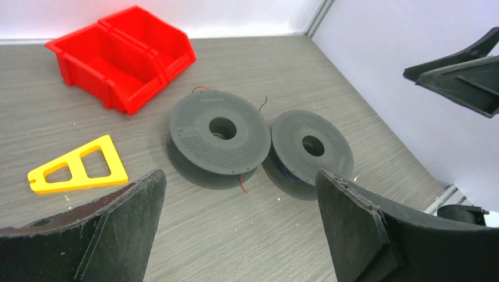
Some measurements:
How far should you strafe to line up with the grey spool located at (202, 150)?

Left 0.079 meters

